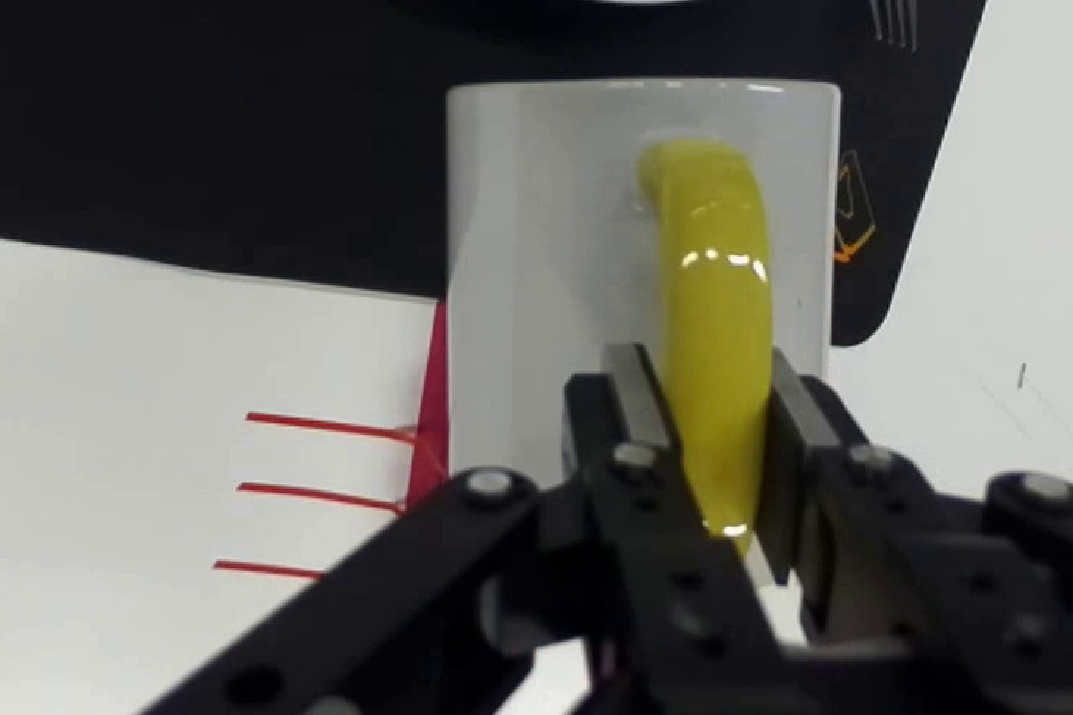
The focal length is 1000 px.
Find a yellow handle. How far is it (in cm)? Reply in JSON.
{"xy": [724, 353], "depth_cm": 14.8}
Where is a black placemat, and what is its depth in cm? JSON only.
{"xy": [169, 25], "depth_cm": 27.9}
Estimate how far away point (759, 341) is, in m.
0.150
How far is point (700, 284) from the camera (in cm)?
14.8
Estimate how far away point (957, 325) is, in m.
0.439
